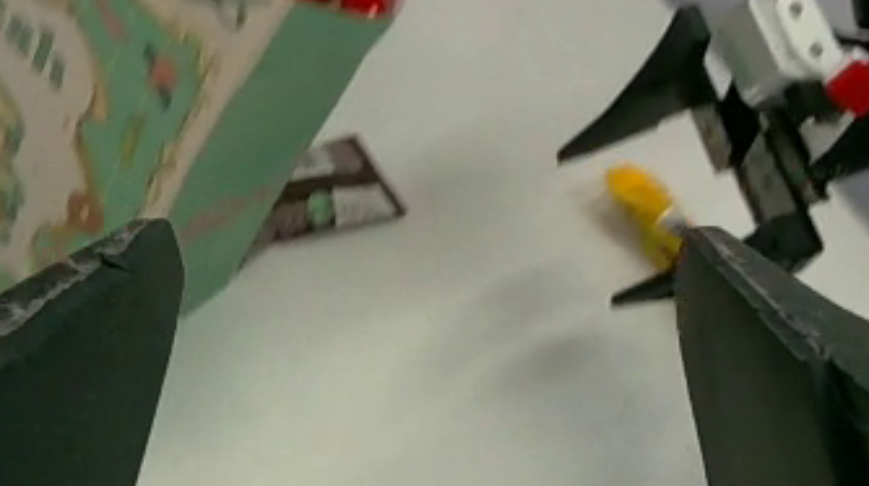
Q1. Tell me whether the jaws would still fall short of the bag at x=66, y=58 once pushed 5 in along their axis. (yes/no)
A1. yes

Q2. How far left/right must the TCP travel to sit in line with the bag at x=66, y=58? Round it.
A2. left: 6 in

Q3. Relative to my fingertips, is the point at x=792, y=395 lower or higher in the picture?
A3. lower

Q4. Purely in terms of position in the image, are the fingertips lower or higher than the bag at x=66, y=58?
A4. lower

